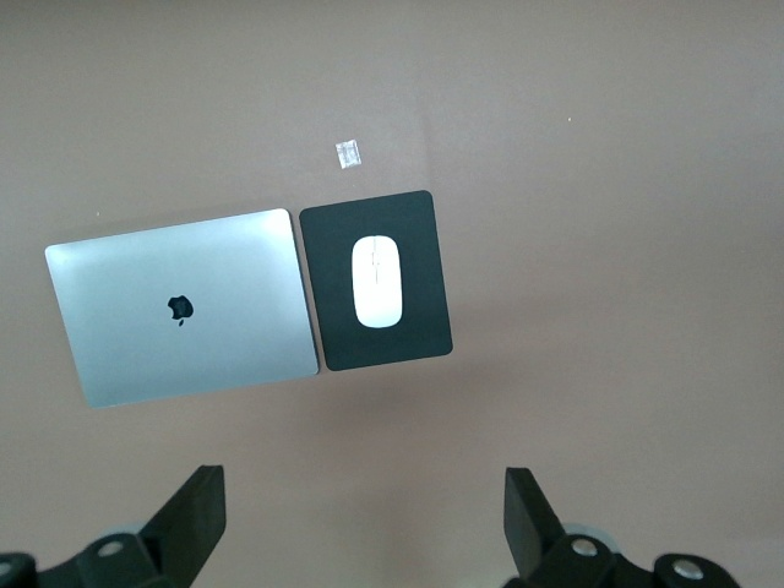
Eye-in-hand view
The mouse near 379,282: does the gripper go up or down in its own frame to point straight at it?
Up

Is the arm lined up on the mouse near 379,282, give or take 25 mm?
No

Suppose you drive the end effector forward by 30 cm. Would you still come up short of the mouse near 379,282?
Yes

